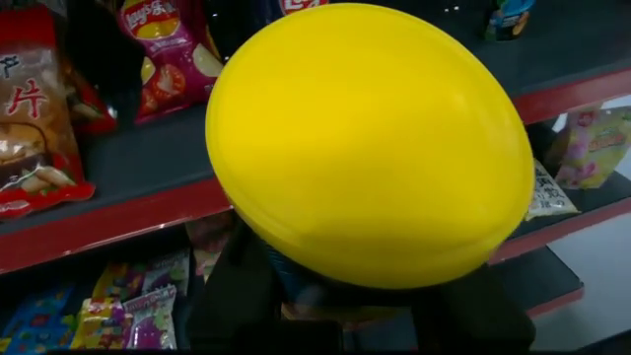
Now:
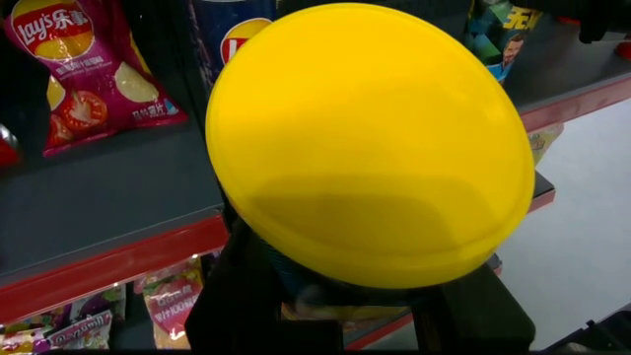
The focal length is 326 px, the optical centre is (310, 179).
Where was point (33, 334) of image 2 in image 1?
[112, 302]
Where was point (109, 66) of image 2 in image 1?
[189, 45]
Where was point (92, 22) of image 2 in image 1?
[179, 11]
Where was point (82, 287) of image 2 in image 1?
[156, 218]
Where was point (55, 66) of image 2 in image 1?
[149, 44]
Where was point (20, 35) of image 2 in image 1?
[126, 22]
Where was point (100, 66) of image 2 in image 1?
[182, 45]
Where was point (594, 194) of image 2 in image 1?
out of view
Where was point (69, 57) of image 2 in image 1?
[160, 36]
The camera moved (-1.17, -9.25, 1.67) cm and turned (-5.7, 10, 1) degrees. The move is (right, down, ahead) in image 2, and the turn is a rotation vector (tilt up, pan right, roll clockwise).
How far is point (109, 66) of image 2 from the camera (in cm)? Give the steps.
Same point in image 1: (189, 45)
Lens distortion: small
Without the rotation = (189, 45) rotated by (5.7, -10, -1) degrees = (108, -6)
Shift in y = -6 - 66 = -72 px
Pixels from centre = -6 - 179 = -185 px
Depth = (focal length × move down - pixels from centre × move ahead) / shift = (326 × (-9.25) - (-185) × 1.67) / (-72) = (-3015.5 - (-308.95)) / (-72) = -2706.55 / (-72) = 37.6 cm
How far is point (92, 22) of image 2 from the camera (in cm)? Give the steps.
Same point in image 1: (179, 11)
Lens distortion: small
Without the rotation = (179, 11) rotated by (5.7, -10, -1) degrees = (92, -49)
Shift in y = -49 - 22 = -71 px
Pixels from centre = -49 - 179 = -228 px
Depth = (focal length × move down - pixels from centre × move ahead) / shift = (326 × (-9.25) - (-228) × 1.67) / (-71) = (-3015.5 - (-380.76)) / (-71) = -2634.74 / (-71) = 37.1 cm
